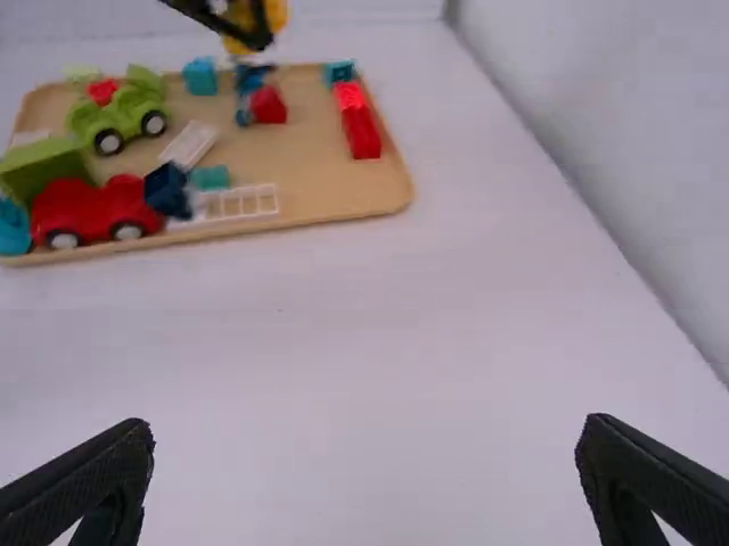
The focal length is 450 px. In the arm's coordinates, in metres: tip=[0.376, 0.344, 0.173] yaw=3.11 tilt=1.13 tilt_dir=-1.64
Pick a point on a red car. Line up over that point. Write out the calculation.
Red car: pixel (97, 209)
Where the gripper would land: below the image
Gap right in the image ≈ -0.209 m
Gap up in the image ≈ 0.237 m
Image right, in the arm's axes = (cos(yaw), sin(yaw)) = (cos(3.11), sin(3.11)) = (-1.000, 0.032)
Image up, in the arm's axes = (-sin(yaw), cos(yaw)) = (-0.032, -1.000)
Move = gap right × image right + gap up × image up = -0.209 × (-1.000, 0.032) + 0.237 × (-0.032, -1.000) = (0.201, -0.244) m
Goal = tip + move = (0.376, 0.344) + (0.201, -0.244) = (0.577, 0.100) m
Length of the move = √(0.201² + (-0.244)²) = 0.316 m
Lined up to begin with (within 0.02 m)? 0.316 ≥ 0.02, so no
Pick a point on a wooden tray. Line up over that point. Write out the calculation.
Wooden tray: pixel (320, 204)
Where the gripper would land: below the image
Gap right in the image ≈ -0.030 m
Gap up in the image ≈ 0.291 m
Image right, in the arm's axes = (cos(yaw), sin(yaw)) = (cos(3.11), sin(3.11)) = (-1.000, 0.032)
Image up, in the arm's axes = (-sin(yaw), cos(yaw)) = (-0.032, -1.000)
Move = gap right × image right + gap up × image up = -0.030 × (-1.000, 0.032) + 0.291 × (-0.032, -1.000) = (0.021, -0.292) m
Goal = tip + move = (0.376, 0.344) + (0.021, -0.292) = (0.397, 0.052) m
Length of the move = √(0.021² + (-0.292)²) = 0.293 m
Lined up to begin with (within 0.02 m)? 0.293 ≥ 0.02, so no
